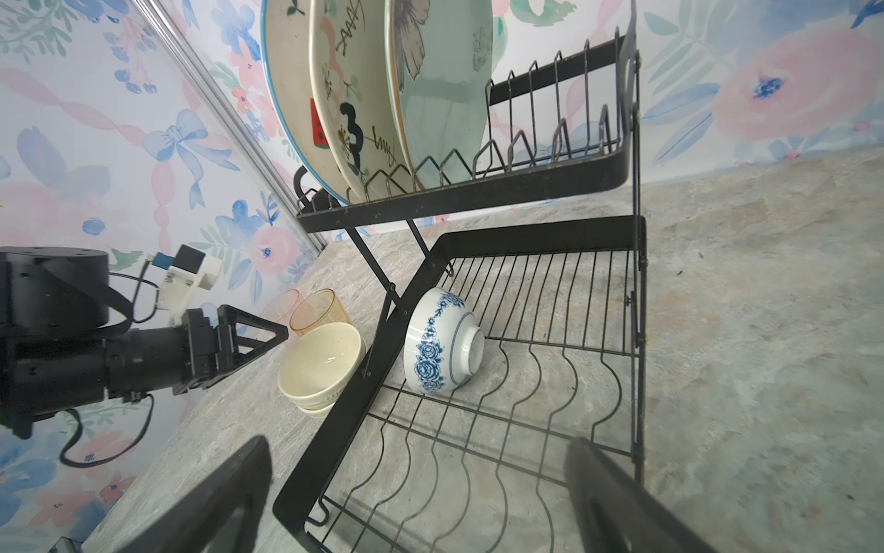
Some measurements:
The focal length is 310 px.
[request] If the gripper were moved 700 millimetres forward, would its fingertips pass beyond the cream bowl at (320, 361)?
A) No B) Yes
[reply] B) Yes
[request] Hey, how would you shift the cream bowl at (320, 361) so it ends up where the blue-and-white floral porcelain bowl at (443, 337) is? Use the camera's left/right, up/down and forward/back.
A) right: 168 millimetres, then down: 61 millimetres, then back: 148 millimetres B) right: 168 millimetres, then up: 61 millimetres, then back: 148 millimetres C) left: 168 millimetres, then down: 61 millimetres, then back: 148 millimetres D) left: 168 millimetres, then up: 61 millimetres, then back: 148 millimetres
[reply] B) right: 168 millimetres, then up: 61 millimetres, then back: 148 millimetres
